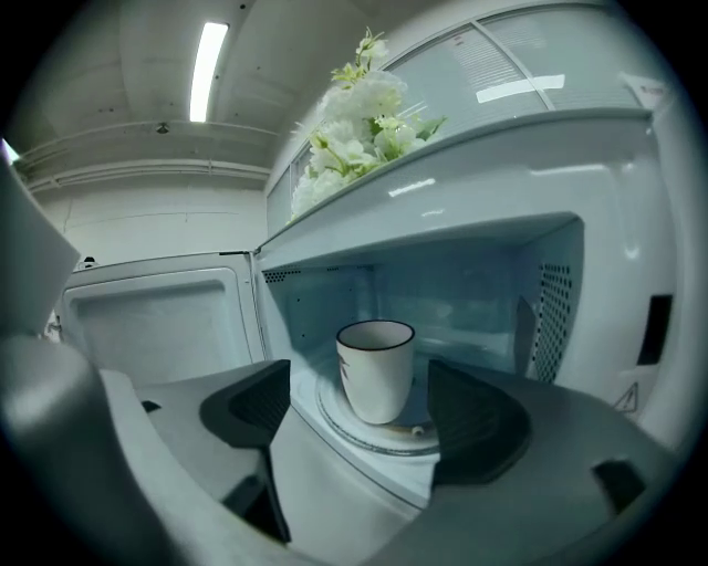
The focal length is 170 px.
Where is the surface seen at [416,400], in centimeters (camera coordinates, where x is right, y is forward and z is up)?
(7.4, 16.7, -14.2)

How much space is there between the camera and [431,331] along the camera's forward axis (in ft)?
1.070

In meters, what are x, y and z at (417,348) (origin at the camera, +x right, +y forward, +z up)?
(0.125, 0.303, -0.133)

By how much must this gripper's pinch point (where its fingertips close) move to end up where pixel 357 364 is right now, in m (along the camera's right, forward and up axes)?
(0.010, 0.024, -0.016)

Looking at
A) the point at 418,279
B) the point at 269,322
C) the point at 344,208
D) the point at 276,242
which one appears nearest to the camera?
the point at 344,208

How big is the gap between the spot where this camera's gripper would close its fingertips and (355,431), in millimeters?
106

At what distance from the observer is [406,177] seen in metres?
0.061

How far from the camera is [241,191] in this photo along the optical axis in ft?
7.780

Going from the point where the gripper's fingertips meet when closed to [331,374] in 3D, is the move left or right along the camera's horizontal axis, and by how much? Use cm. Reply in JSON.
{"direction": "left", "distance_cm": 2.9}

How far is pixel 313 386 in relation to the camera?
0.712 feet

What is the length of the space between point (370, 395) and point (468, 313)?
249 mm

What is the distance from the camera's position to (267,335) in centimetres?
22.5

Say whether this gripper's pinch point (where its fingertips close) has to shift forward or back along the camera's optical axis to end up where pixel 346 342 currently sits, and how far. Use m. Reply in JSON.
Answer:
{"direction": "forward", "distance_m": 0.058}

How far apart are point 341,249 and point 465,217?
0.065 metres

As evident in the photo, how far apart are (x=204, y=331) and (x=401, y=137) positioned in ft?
0.985

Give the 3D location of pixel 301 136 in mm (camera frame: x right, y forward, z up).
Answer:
(-605, 1527, 1673)

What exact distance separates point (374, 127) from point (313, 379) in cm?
30.6

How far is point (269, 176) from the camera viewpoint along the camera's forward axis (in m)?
2.362

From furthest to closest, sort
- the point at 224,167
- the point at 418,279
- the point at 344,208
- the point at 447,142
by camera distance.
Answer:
the point at 224,167 → the point at 418,279 → the point at 344,208 → the point at 447,142

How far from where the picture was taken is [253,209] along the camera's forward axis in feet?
8.220

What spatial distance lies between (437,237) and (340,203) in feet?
0.187

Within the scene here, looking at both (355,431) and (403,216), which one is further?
(355,431)

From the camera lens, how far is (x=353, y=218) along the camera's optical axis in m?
0.086

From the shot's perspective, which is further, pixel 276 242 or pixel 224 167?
pixel 224 167

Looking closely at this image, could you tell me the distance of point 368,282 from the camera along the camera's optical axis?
39.1cm

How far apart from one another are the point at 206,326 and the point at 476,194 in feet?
0.958
